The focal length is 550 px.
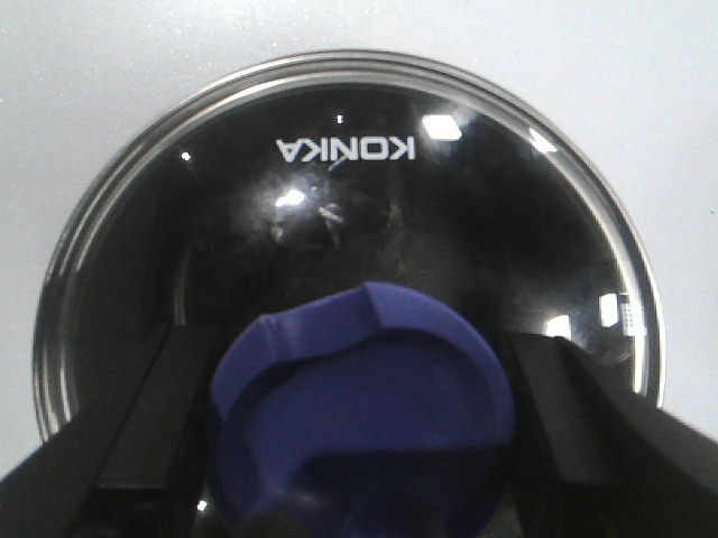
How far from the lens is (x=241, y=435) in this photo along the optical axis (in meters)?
0.092

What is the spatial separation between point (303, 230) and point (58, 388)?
7.8 cm

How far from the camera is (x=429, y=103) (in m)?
0.153

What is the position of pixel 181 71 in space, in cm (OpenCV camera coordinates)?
(-7.5, -7.3, 23.4)

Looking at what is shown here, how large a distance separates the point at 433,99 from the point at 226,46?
0.392ft

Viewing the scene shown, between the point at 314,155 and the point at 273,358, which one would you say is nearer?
the point at 273,358

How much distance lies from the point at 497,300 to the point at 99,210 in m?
0.112

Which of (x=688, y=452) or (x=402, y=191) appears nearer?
(x=688, y=452)

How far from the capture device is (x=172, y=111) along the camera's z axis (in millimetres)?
154

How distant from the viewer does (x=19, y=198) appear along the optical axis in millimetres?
238

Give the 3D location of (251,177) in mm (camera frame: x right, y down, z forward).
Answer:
(-30, -18, 152)

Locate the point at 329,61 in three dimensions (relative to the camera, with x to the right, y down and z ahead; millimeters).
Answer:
(-9, -51, 155)

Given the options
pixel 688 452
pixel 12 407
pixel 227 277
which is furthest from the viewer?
pixel 12 407

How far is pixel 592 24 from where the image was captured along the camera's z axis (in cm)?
23.5

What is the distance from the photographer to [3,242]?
0.239m

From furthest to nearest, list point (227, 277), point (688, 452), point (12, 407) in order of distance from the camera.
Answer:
point (12, 407)
point (227, 277)
point (688, 452)

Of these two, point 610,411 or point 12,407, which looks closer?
point 610,411

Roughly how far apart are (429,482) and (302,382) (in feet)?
0.088

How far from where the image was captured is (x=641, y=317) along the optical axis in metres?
0.153

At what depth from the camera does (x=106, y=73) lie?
0.763 ft

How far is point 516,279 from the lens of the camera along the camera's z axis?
15.7 centimetres

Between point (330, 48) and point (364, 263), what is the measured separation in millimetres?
122
